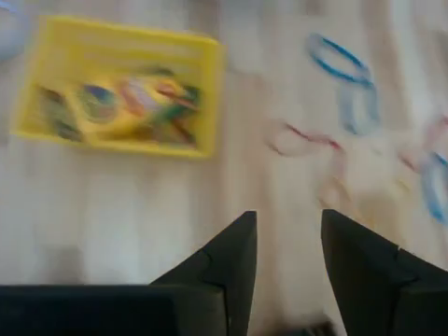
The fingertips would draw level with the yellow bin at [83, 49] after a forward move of 19.8 cm.
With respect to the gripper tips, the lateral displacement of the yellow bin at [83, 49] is 17.7 cm left.
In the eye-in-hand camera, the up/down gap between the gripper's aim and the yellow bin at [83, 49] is 6.6 cm up.
